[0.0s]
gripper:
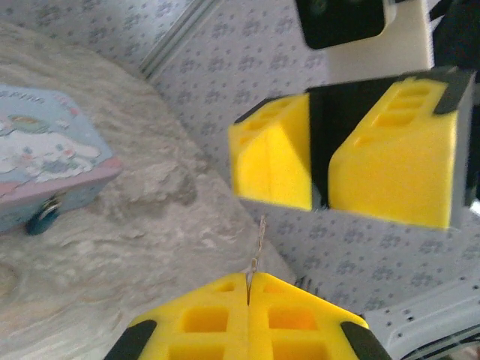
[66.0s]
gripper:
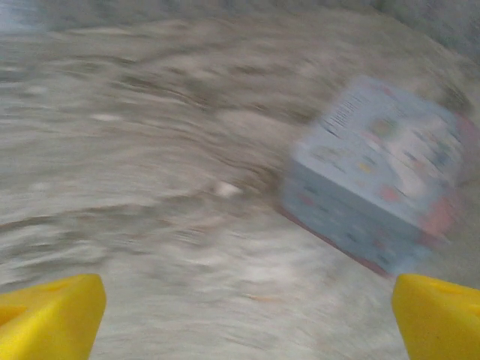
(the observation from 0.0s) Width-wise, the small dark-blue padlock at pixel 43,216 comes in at 2.0 cm.
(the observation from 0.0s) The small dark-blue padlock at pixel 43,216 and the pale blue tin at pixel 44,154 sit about 6.2 cm from each other.
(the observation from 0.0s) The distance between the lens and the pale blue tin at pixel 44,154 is 28.8 cm.
